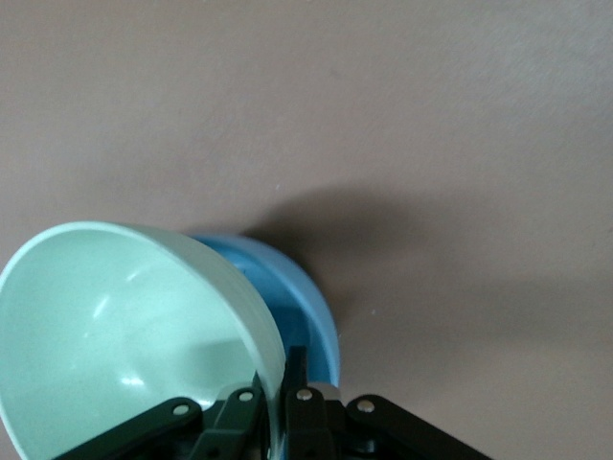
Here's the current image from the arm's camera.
Using depth, how far is the blue bowl near (307, 308) from the spot at pixel (369, 48)? A rough figure will do. -> About 13 centimetres
Does the spot at pixel (599, 180) sit beyond the 30 centimetres mark from the camera? Reply YES or NO. -> NO
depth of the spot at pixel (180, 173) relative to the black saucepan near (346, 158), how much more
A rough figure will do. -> Not in view
Point to the green bowl, then give the depth in centimeters. -> (125, 326), 18 centimetres
